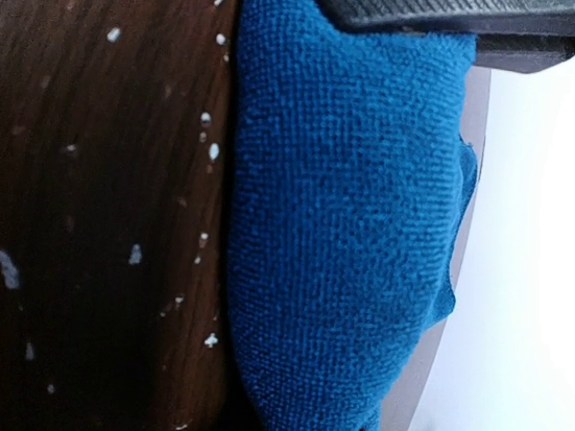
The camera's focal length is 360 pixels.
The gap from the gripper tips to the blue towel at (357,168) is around 7.2 centimetres.
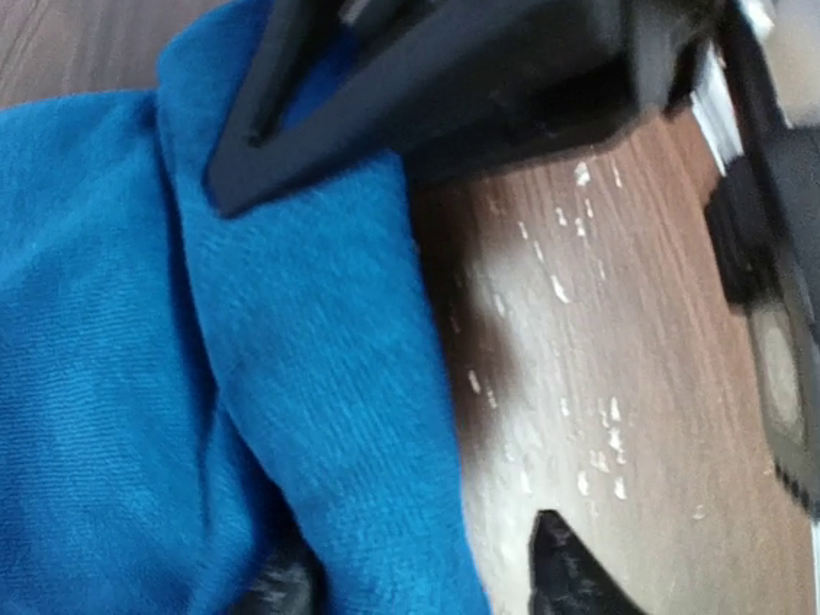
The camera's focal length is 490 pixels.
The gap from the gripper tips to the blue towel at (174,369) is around 6.4 centimetres.
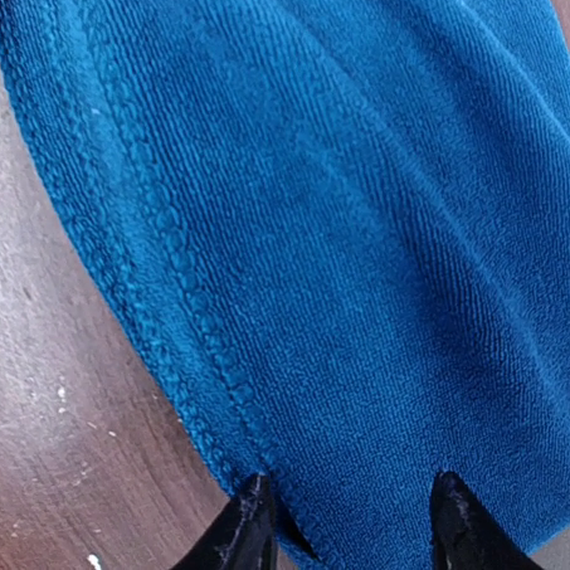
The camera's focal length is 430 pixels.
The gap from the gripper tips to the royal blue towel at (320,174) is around 7.6 centimetres.
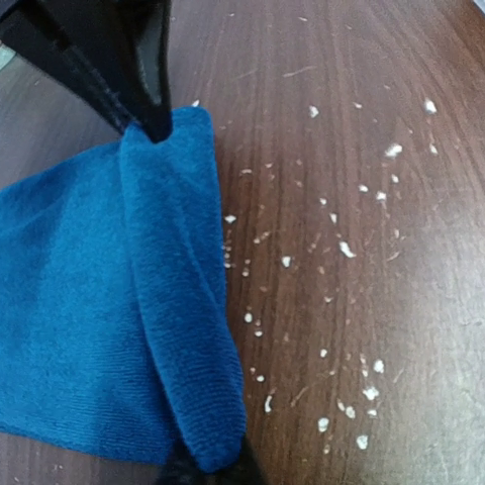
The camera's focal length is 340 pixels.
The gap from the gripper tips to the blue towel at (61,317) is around 8.1 centimetres.
